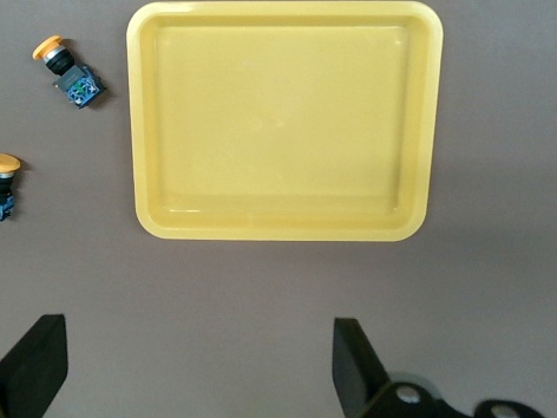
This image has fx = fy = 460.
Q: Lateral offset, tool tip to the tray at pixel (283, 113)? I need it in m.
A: right by 0.070 meters
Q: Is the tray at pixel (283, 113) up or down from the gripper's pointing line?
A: up
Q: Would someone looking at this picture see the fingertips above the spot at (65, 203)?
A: no
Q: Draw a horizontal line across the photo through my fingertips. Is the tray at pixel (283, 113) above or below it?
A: above
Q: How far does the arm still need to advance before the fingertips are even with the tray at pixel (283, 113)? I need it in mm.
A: approx. 370 millimeters
